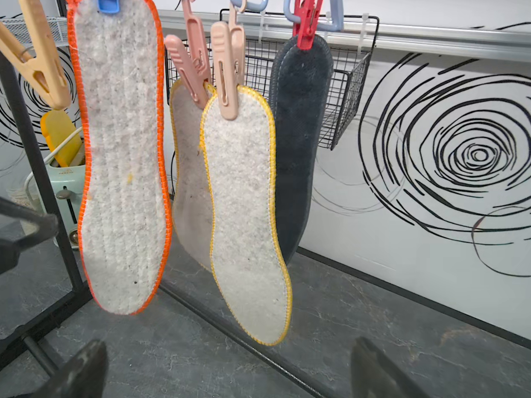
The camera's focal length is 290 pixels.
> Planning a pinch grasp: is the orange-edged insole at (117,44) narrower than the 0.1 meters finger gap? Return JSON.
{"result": true}
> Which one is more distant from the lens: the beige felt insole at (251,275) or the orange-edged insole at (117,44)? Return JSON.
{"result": "beige felt insole"}
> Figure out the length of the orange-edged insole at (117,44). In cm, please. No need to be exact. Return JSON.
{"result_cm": 22}
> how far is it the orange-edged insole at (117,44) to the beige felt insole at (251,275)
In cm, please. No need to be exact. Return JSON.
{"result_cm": 19}
